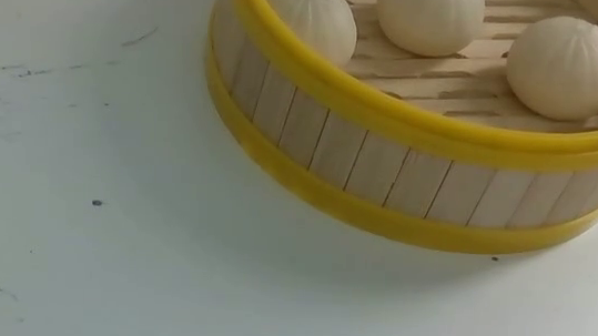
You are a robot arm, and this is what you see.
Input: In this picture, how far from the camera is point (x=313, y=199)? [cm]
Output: Approximately 44.7 cm.
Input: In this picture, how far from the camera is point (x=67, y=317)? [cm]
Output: Approximately 37.1 cm.
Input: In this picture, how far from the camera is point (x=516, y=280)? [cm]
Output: Approximately 44.6 cm.
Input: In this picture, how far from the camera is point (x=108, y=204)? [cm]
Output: Approximately 41.7 cm.
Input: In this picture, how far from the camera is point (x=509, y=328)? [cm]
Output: Approximately 42.5 cm.
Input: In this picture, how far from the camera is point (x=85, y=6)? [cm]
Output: Approximately 51.0 cm.
